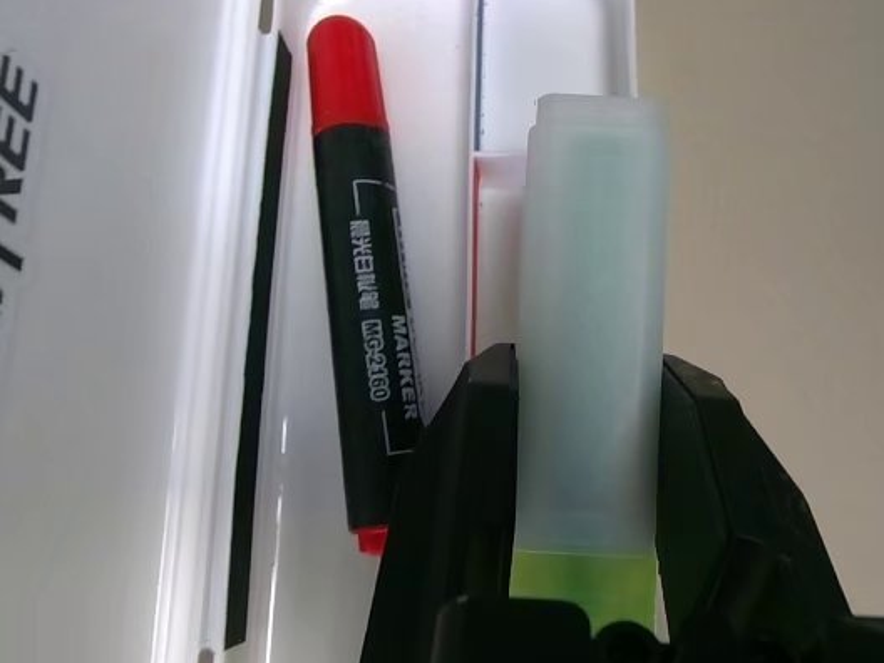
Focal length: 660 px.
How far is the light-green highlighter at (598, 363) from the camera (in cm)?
10.5
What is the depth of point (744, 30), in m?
0.168
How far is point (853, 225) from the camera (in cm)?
15.6
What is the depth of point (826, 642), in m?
0.062
